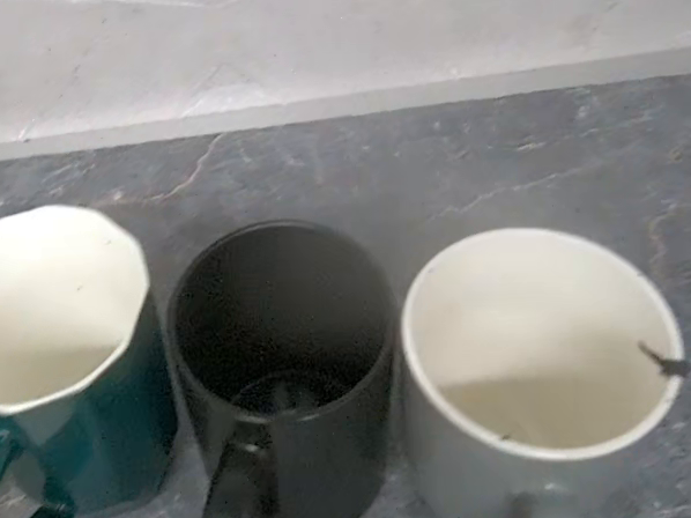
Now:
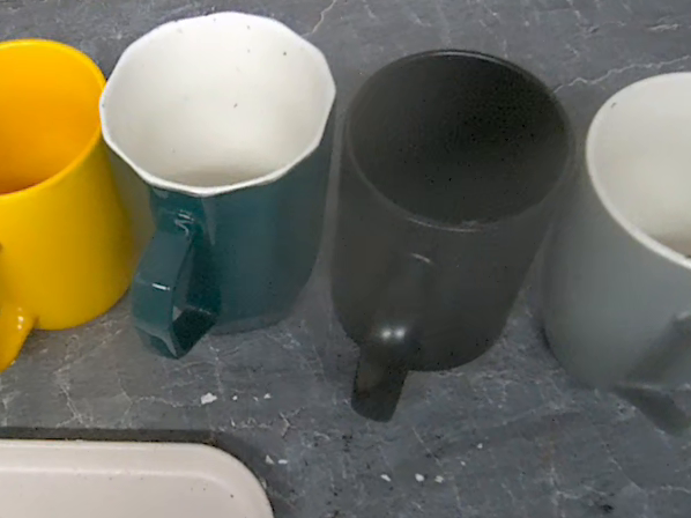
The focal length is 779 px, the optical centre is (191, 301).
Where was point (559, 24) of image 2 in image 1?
[428, 153]
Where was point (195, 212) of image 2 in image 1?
[9, 426]
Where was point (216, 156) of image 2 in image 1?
[66, 340]
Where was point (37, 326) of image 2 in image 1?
out of view
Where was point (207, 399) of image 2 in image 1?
out of view
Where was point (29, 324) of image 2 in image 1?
out of view
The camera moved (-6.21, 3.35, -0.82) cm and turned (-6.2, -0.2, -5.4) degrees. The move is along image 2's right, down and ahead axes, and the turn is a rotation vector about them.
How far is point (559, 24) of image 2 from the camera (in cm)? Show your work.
Same point in image 1: (428, 153)
Lens distortion: small, but non-square pixels can throw off triangulation
Depth by eye ~ 43.5 cm
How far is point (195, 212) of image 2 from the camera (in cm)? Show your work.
Same point in image 1: (9, 426)
Lens distortion: small, but non-square pixels can throw off triangulation
Depth by eye ~ 26.2 cm
